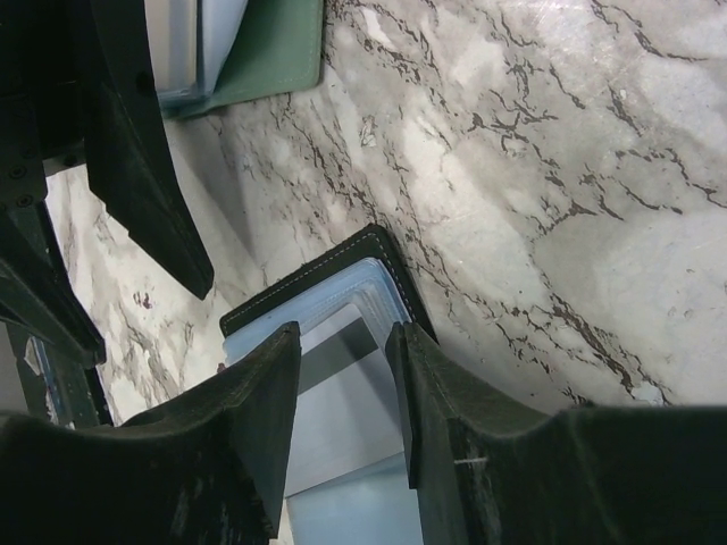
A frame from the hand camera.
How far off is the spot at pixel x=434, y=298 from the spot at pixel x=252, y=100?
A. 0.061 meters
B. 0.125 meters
B. 0.125 meters

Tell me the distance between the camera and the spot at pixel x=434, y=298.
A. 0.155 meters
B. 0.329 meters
A. 0.155 meters

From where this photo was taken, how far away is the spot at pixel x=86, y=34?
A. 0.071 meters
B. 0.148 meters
B. 0.148 meters

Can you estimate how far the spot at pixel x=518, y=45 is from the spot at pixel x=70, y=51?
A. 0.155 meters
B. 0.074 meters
A. 0.155 meters

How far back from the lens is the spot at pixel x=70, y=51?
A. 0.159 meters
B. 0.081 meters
A. 0.159 meters

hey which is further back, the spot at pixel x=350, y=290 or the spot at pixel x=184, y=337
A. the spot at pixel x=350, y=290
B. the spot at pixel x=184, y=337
B. the spot at pixel x=184, y=337

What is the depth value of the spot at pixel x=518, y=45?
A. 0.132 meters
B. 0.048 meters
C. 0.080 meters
A. 0.132 meters

